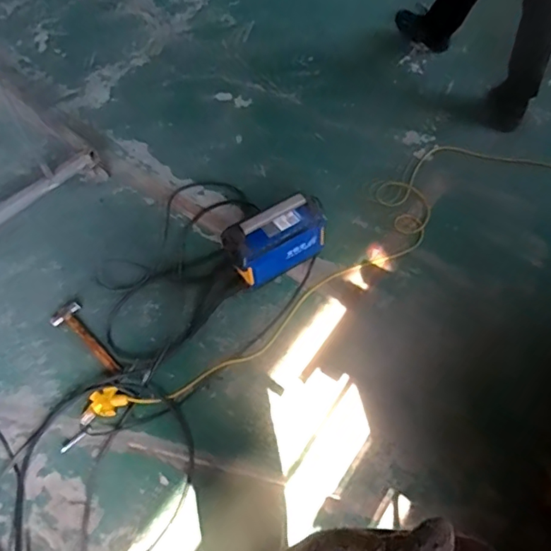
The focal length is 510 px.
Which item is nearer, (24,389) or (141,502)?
(141,502)

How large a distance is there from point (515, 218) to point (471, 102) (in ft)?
2.091

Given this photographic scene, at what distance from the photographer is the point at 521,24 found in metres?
2.018

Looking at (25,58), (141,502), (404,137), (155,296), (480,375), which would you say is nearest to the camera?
(141,502)

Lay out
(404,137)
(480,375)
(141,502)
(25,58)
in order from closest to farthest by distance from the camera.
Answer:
(141,502)
(480,375)
(404,137)
(25,58)

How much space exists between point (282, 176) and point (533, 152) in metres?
0.993

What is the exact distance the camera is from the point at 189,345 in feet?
5.349

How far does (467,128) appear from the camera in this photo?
83.48 inches

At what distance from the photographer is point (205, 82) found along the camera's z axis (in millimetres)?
2332

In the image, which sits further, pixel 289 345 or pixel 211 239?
pixel 211 239

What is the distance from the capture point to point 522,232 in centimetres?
179.8

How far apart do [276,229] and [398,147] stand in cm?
77.2

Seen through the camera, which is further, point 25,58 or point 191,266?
point 25,58

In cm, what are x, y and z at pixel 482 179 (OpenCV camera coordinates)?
(79.4, -37.1, 196.3)

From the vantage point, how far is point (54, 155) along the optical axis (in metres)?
2.042

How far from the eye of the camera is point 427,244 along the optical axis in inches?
71.15

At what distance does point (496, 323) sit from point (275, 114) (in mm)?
1259

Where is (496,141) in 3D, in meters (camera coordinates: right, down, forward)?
(0.892, -0.541, 2.063)

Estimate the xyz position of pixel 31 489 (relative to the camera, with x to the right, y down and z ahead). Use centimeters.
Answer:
(-67.9, 59.7, 142.1)

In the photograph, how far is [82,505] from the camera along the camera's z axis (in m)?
1.402

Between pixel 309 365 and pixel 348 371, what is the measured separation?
5.09 inches

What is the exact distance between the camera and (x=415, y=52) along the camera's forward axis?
7.813 ft

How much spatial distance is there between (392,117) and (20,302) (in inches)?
64.45
